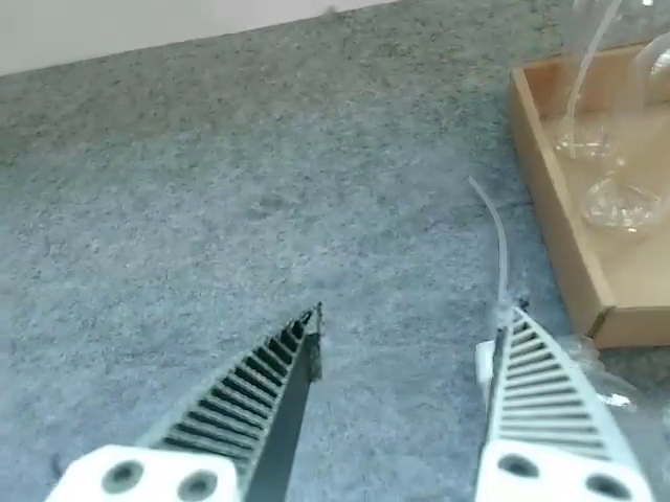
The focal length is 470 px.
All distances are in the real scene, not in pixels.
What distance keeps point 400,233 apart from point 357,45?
0.178 meters

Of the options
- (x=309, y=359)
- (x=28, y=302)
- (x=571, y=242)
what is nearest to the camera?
(x=309, y=359)

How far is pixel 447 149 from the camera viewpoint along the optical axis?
290 millimetres

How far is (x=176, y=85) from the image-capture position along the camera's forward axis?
37.3cm

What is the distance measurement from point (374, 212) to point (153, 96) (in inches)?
8.44

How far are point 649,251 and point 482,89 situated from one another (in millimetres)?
146

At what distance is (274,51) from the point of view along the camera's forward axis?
1.230ft

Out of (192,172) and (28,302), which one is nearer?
(28,302)

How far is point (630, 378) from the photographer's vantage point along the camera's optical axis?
0.203 meters

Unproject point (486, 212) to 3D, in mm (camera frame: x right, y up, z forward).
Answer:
(83, 20, 260)

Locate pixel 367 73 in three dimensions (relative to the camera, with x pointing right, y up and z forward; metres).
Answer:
(0.024, 0.126, 0.341)

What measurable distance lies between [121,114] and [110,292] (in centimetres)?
16.1

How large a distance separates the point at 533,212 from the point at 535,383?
0.182m

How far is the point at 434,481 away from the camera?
0.637 feet

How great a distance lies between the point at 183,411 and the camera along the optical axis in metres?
0.088

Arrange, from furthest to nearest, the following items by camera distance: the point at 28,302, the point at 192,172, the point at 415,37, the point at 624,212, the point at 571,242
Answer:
the point at 415,37, the point at 192,172, the point at 28,302, the point at 624,212, the point at 571,242

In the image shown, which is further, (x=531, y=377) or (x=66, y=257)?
(x=66, y=257)

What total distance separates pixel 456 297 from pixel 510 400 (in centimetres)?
15.1

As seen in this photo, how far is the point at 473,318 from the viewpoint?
0.229 m

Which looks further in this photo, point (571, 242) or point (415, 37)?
point (415, 37)

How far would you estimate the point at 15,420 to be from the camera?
0.240 metres

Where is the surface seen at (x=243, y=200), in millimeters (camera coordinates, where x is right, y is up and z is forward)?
(-57, 31, 296)

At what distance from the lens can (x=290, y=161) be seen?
307mm
